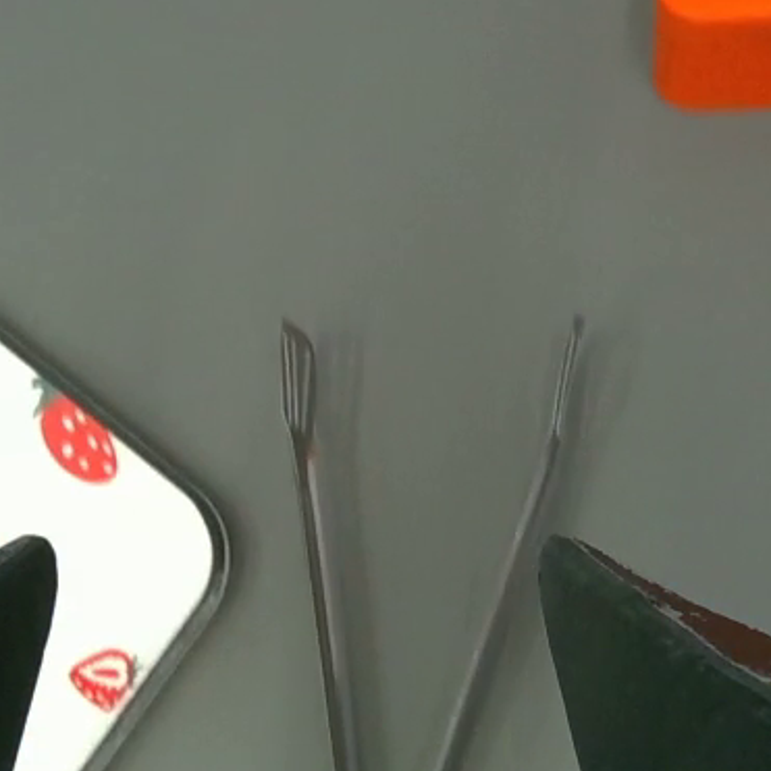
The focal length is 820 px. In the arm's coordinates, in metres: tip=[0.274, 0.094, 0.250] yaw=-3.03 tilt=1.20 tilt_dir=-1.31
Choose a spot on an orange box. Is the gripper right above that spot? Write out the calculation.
Orange box: pixel (769, 17)
Where the gripper would land: (487, 634)
Offset right in the picture: about 0.138 m
Offset up in the picture: about 0.233 m
Picture right, in the arm's axes = (cos(yaw), sin(yaw)) = (cos(-3.03), sin(-3.03)) = (-0.994, -0.111)
Picture up, in the arm's axes = (-sin(yaw), cos(yaw)) = (0.111, -0.994)
Move = offset right * picture right + offset up * picture up = 0.138 * (-0.994, -0.111) + 0.233 * (0.111, -0.994) = (-0.111, -0.247) m
New position = tip + move = (0.274, 0.094) + (-0.111, -0.247) = (0.163, -0.153) m
Distance to move = sqrt((-0.111)^2 + (-0.247)^2) = 0.271 m
Lined up (within 0.02 m)? 0.271 >= 0.02, so no
